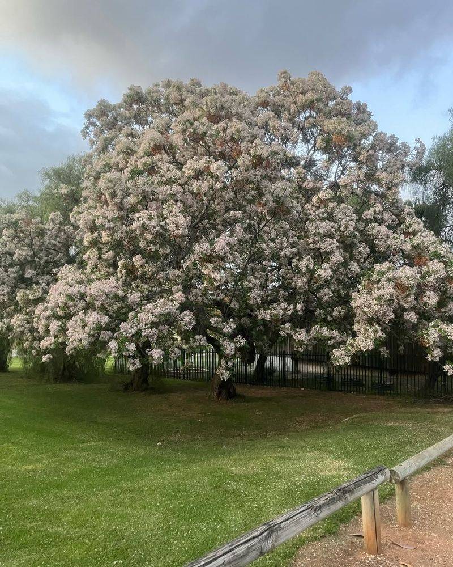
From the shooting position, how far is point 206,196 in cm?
1184

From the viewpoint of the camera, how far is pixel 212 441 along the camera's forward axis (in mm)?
11664

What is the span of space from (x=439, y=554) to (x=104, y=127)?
720 inches

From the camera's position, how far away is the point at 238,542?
10.1 ft

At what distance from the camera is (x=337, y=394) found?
757 inches

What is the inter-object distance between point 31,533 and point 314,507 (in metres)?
3.99

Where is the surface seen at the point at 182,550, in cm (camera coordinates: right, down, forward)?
(-48, 290, 460)

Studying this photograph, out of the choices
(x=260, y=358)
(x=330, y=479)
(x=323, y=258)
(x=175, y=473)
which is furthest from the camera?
(x=260, y=358)

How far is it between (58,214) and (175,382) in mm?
12345

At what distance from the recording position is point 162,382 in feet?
76.7

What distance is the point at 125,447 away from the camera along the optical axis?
10914 millimetres

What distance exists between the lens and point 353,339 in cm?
1174

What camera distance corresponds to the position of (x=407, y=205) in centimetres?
1683

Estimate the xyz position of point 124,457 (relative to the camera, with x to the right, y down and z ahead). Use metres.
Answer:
(-2.35, 3.99, 9.73)

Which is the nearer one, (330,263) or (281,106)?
(330,263)

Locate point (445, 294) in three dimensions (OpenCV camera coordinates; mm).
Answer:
(6478, 326, 12484)

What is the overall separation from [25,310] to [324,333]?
9390 mm

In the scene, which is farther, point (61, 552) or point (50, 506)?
point (50, 506)

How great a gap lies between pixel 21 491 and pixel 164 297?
5.31 metres

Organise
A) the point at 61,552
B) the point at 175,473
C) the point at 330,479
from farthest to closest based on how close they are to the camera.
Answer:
the point at 175,473, the point at 330,479, the point at 61,552

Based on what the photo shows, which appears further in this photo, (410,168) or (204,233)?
(410,168)

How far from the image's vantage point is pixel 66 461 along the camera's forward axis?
9.52 metres

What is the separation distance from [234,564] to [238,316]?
11.0 m
